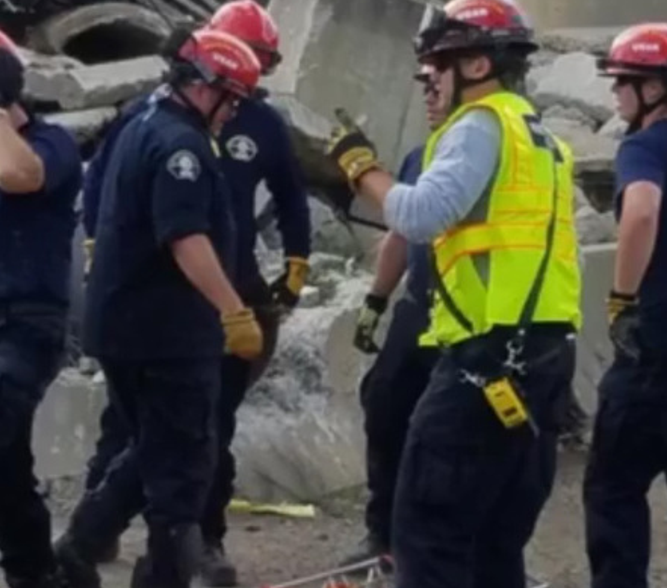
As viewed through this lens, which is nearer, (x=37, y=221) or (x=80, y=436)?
(x=37, y=221)

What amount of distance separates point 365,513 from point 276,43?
72.1 inches

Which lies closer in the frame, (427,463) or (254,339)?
(427,463)

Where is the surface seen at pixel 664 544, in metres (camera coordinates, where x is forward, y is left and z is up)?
(8.92, -1.29, -0.98)

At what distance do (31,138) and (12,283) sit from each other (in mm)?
419

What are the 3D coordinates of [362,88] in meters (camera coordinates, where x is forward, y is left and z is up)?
(12.39, -0.16, 1.11)

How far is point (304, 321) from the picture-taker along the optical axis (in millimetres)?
9593

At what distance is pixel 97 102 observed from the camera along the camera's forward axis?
11841 mm

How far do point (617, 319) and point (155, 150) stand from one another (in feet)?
4.81

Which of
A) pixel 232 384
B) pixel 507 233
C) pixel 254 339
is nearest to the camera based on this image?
pixel 507 233

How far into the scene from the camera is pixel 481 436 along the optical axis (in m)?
5.61

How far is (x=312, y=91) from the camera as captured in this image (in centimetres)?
1219

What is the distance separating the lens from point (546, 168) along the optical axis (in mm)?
5670

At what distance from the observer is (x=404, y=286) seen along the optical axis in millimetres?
8081

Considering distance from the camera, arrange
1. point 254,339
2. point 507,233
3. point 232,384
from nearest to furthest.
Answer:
point 507,233, point 254,339, point 232,384

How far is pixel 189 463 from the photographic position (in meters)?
6.78

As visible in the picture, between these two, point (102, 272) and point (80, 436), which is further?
point (80, 436)

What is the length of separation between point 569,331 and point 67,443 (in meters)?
3.74

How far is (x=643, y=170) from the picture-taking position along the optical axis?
676 cm

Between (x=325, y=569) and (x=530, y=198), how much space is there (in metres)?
3.02

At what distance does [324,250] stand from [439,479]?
5.76 metres

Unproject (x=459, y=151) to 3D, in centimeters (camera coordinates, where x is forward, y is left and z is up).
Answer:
(552, -30, 34)

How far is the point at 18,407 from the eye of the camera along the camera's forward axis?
6433 millimetres
